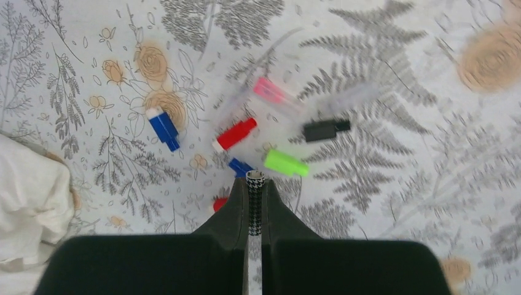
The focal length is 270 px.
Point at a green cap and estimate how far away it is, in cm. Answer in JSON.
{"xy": [279, 162], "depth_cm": 20.9}
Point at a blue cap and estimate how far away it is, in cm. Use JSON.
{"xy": [160, 120], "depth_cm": 21.9}
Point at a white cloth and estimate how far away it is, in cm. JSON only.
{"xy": [37, 207], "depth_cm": 27.8}
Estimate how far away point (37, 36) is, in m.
0.226
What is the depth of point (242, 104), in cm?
20.9
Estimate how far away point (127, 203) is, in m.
0.283
